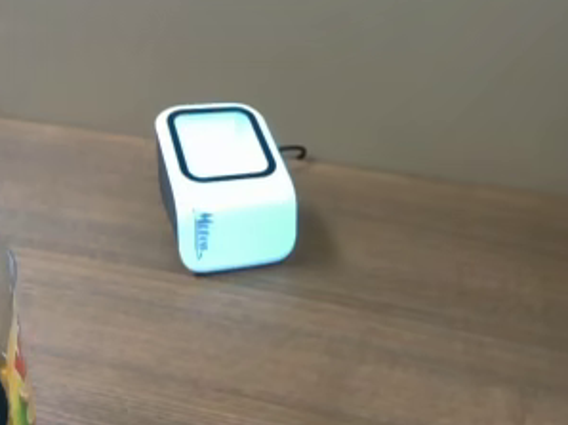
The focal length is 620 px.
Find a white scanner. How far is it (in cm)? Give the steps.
Pixel: (220, 185)
Edge pixels: (165, 194), (291, 173)
Size in the image = √((291 − 165)² + (194 − 173)²) = 128 px
Actual size ≈ 9.4 cm
Depth = focal length × actual size / size in the image = 620 × 9.4 / 128 = 45.5 cm
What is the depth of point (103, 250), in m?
0.469
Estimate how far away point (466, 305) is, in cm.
43.9
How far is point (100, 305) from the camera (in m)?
0.409
